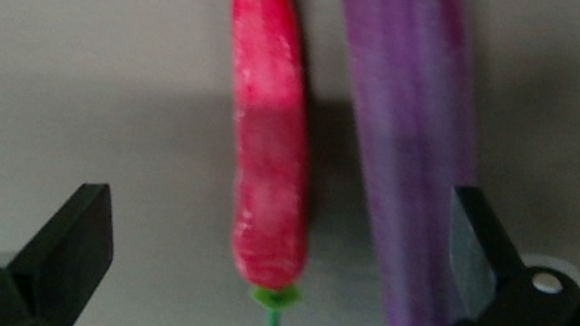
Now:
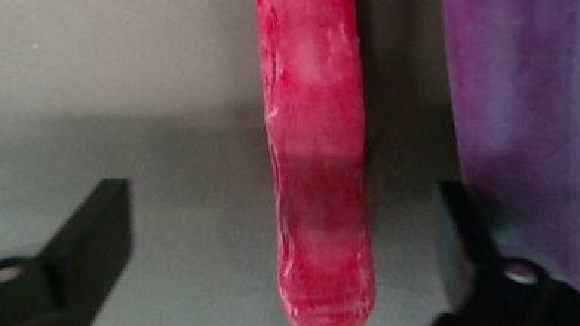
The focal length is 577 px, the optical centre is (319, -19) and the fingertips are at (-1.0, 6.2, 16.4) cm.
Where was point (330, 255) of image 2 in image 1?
[270, 222]
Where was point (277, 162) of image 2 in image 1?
[239, 150]
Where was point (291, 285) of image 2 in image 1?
[241, 242]
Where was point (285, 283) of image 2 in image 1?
[237, 241]
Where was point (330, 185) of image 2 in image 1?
[274, 170]
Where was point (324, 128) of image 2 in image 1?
[272, 128]
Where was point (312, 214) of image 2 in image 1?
[260, 190]
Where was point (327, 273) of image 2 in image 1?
[267, 236]
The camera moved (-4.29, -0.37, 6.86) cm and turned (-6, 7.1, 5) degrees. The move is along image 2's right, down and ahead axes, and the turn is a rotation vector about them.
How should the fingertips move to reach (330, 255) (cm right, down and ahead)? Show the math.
Match in image 1: (270, 222)
Lens distortion: small
Corrected for the turn = (270, 222) rotated by (6, -7.1, -5) degrees = (218, 163)
Parallax in x = 218 − 330 = -112 px
Pixels from centre = 218 − 319 = -101 px
Depth = (focal length × move right − pixels from centre × move ahead) ÷ parallax = (577 × (-4.29) − (-101) × 6.86) ÷ (-112) = (-2475.33 − (-692.86)) ÷ (-112) = -1782.47 ÷ (-112) = 15.9 cm
Right of the camera = (x − centre x) × depth ÷ focal length = (330 − 319) × 15.9 ÷ 577 = 0.3 cm
Down from the camera = (y − centre y) × depth ÷ focal length = (255 − (-19)) × 15.9 ÷ 577 = 7.6 cm
Offset = (right, down, depth) − fingertips = (0.3, 7.6, 15.9) − (-1.0, 6.2, 16.4) = (1.3, 1.4, -0.5) cm
Would the fingertips close on that exact spot? maybe
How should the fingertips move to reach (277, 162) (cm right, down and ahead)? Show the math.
Match in image 1: (239, 150)
Lens distortion: small
Corrected for the turn = (239, 150) rotated by (6, -7.1, -5) degrees = (180, 99)
Parallax in x = 180 − 277 = -97 px
Pixels from centre = 180 − 319 = -139 px
Depth = (focal length × move right − pixels from centre × move ahead) ÷ parallax = (577 × (-4.29) − (-139) × 6.86) ÷ (-97) = (-2475.33 − (-953.54)) ÷ (-97) = -1521.79 ÷ (-97) = 15.7 cm
Right of the camera = (x − centre x) × depth ÷ focal length = (277 − 319) × 15.7 ÷ 577 = -1.1 cm
Down from the camera = (y − centre y) × depth ÷ focal length = (162 − (-19)) × 15.7 ÷ 577 = 4.9 cm
Offset = (right, down, depth) − fingertips = (-1.1, 4.9, 15.7) − (-1.0, 6.2, 16.4) = (-0.1, -1.3, -0.7) cm
Would the fingertips close on that exact spot? maybe
